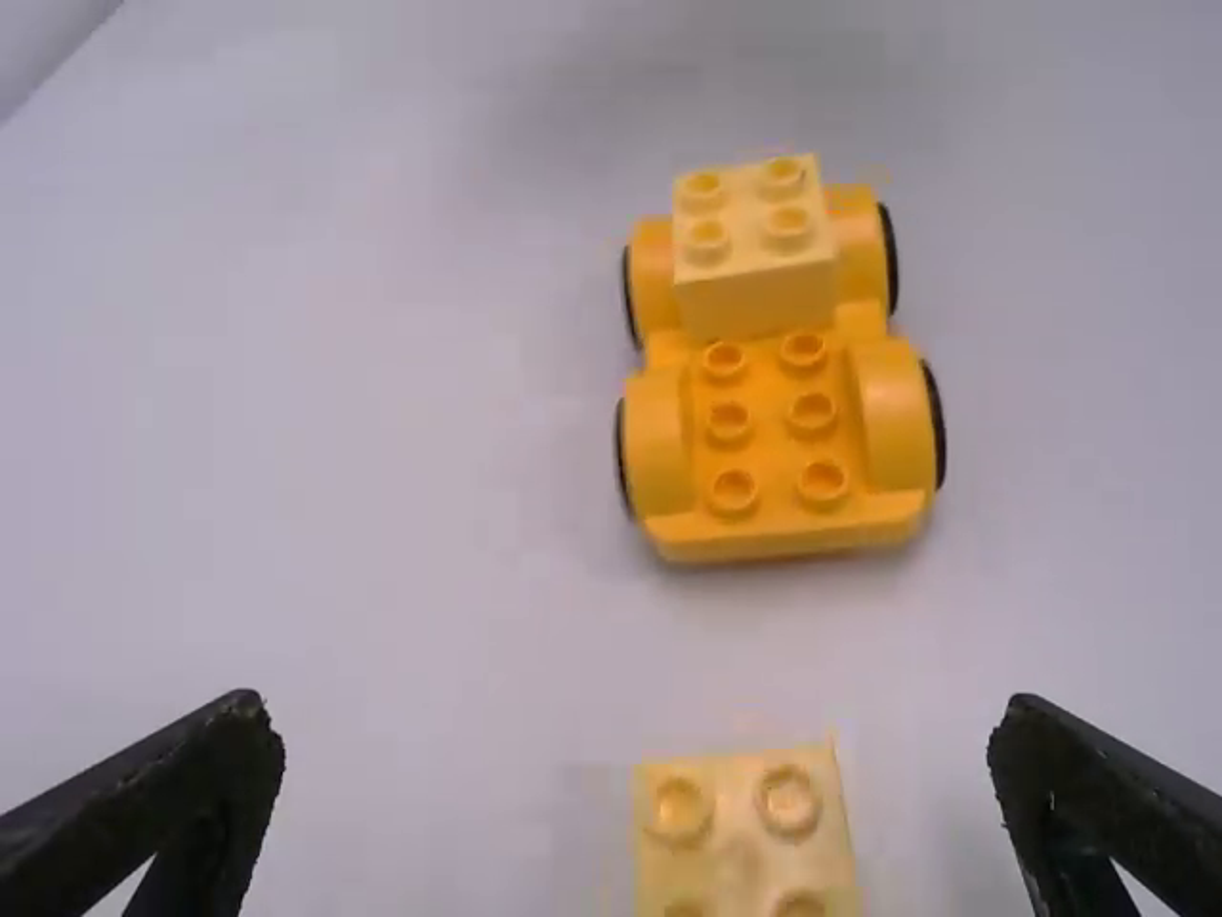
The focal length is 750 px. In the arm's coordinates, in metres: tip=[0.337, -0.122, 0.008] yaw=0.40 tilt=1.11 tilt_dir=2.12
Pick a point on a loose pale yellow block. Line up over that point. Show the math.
Loose pale yellow block: at (736, 841)
Where the gripper would land: (676, 779)
Gap right in the picture: about 0.008 m
Gap up in the picture: about -0.009 m
Picture right, in the arm's axes = (cos(yaw), sin(yaw)) = (cos(0.40), sin(0.40)) = (0.921, 0.389)
Picture up, in the arm's axes = (-sin(yaw), cos(yaw)) = (-0.389, 0.921)
Move = gap right * picture right + gap up * picture up = 0.008 * (0.921, 0.389) + (-0.009) * (-0.389, 0.921) = (0.011, -0.005) m
Goal = tip + move = (0.337, -0.122) + (0.011, -0.005) = (0.348, -0.127) m
Distance to move = sqrt(0.011^2 + (-0.005)^2) = 0.012 m
Already lined up (within 0.02 m)? 0.012 < 0.02, so yes
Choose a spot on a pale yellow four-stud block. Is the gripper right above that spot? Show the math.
Pale yellow four-stud block: at (758, 285)
Where the gripper would land: (676, 779)
Gap right in the picture: about 0.024 m
Gap up in the picture: about 0.088 m
Picture right, in the arm's axes = (cos(yaw), sin(yaw)) = (cos(0.40), sin(0.40)) = (0.921, 0.389)
Picture up, in the arm's axes = (-sin(yaw), cos(yaw)) = (-0.389, 0.921)
Move = gap right * picture right + gap up * picture up = 0.024 * (0.921, 0.389) + 0.088 * (-0.389, 0.921) = (-0.012, 0.090) m
Goal = tip + move = (0.337, -0.122) + (-0.012, 0.090) = (0.325, -0.032) m
Distance to move = sqrt((-0.012)^2 + 0.090^2) = 0.091 m
Lined up (within 0.02 m)? 0.091 >= 0.02, so no
